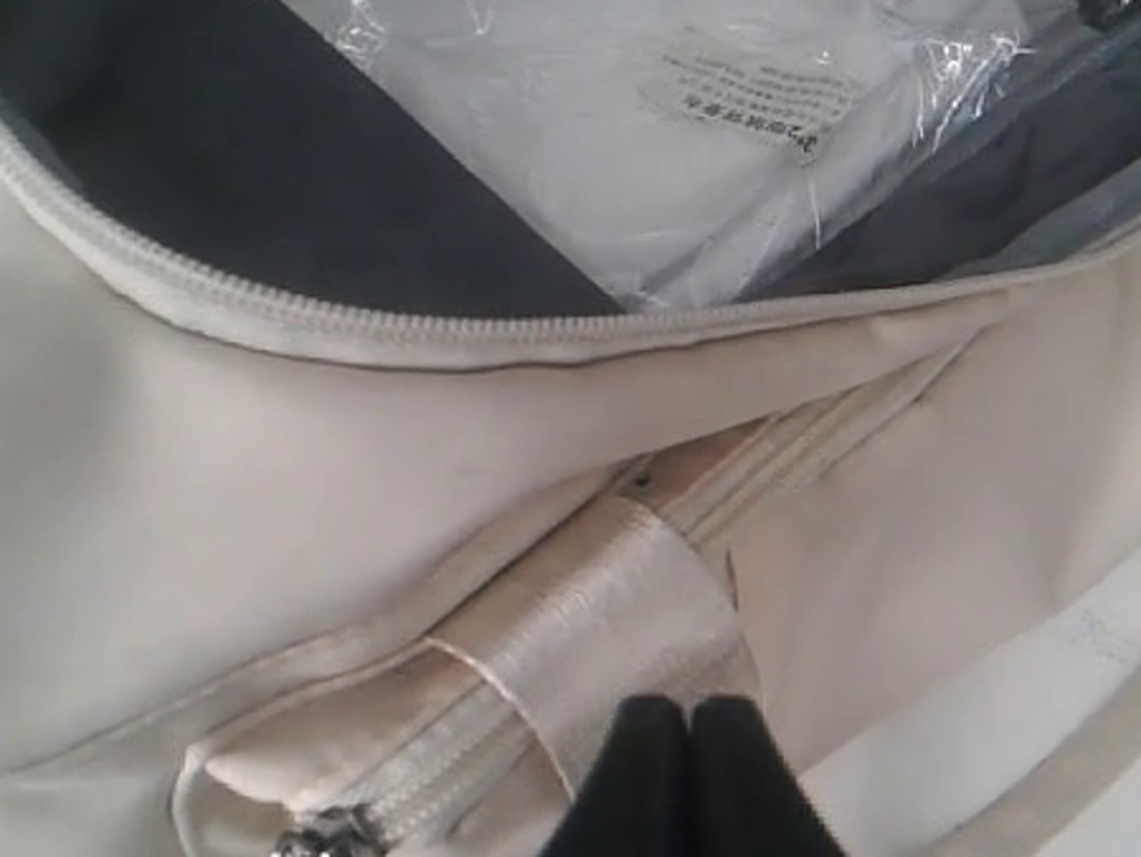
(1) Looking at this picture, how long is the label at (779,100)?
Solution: Maybe 5.9 centimetres.
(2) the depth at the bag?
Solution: The bag sits about 16.6 centimetres away.
